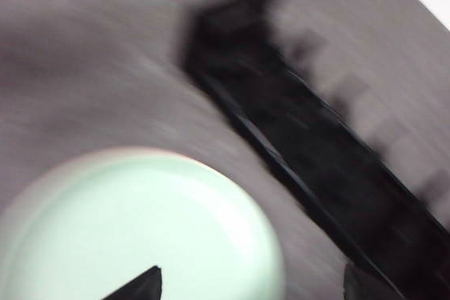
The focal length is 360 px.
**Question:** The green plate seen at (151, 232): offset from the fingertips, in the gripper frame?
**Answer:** left: 0.088 m, down: 0.075 m and forward: 0.175 m

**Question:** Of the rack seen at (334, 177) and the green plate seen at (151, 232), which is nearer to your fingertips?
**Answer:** the green plate

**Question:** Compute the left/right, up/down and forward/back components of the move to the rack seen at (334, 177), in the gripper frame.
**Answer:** right: 0.085 m, down: 0.050 m and forward: 0.251 m

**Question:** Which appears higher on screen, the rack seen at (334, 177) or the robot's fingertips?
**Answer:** the rack seen at (334, 177)

